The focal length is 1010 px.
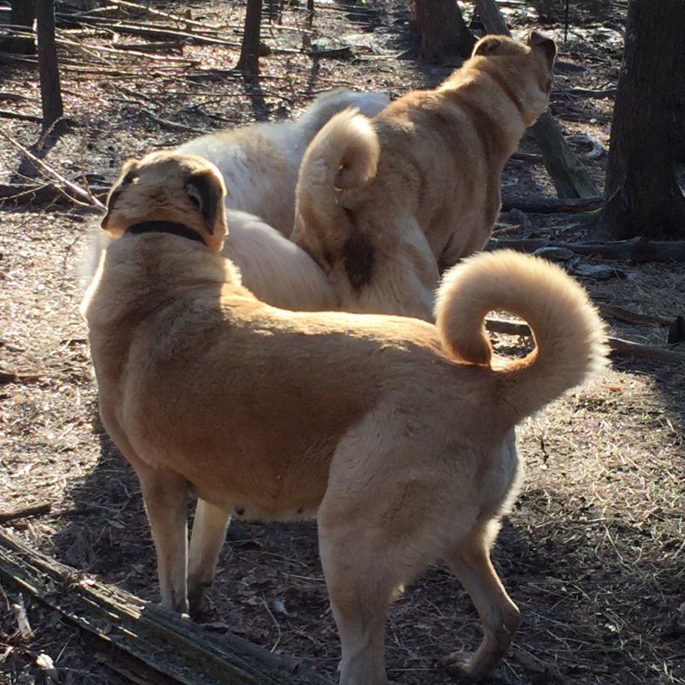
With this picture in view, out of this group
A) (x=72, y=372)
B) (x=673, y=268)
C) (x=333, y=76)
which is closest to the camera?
(x=72, y=372)

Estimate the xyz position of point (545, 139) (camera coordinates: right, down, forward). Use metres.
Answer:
(2.05, -2.05, 10.20)

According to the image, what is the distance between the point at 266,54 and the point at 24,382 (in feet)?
33.6

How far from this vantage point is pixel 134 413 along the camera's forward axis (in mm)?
3502

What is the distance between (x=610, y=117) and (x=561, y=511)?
985 centimetres

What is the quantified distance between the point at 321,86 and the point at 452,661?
11.0 m

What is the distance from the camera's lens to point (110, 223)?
3.87m

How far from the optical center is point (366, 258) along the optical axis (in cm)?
523

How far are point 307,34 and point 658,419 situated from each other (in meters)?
12.2

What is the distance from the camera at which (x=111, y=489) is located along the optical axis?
4.90 m

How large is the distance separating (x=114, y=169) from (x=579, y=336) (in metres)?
7.19

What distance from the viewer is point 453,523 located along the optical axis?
3100mm

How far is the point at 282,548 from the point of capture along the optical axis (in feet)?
15.0

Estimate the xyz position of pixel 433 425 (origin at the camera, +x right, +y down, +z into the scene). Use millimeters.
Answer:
(276, 252, 3055)

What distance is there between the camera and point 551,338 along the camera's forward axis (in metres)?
3.10

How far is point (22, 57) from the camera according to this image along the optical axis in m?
12.8

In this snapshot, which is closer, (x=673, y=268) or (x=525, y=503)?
(x=525, y=503)

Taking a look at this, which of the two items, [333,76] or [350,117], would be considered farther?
[333,76]

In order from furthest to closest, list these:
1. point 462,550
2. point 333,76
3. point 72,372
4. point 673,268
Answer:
1. point 333,76
2. point 673,268
3. point 72,372
4. point 462,550

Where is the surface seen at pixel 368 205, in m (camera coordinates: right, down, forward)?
(0.14, -0.71, 5.22)

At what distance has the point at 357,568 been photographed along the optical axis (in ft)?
10.1

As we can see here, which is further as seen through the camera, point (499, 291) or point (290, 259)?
point (290, 259)

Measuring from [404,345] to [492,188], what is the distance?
3111mm
